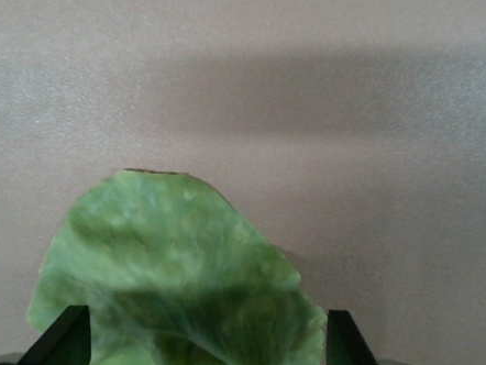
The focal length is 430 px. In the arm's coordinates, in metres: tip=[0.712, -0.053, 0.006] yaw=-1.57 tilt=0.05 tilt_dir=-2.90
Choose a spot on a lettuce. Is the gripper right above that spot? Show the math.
Lettuce: at (179, 303)
Going straight down, the gripper lands at: (208, 331)
Error right in the picture ≈ -0.010 m
Error up in the picture ≈ 0.014 m
Picture right, in the arm's axes = (cos(yaw), sin(yaw)) = (cos(-1.57), sin(-1.57)) = (0.001, -1.000)
Picture up, in the arm's axes = (-sin(yaw), cos(yaw)) = (1.000, 0.001)
Move = error right × picture right + error up × picture up = -0.010 × (0.001, -1.000) + 0.014 × (1.000, 0.001) = (0.014, 0.010) m
Goal = tip + move = (0.712, -0.053) + (0.014, 0.010) = (0.726, -0.043) m
Distance to move = √(0.014² + 0.010²) = 0.017 m
Lined up (within 0.02 m)? 0.017 < 0.02, so yes
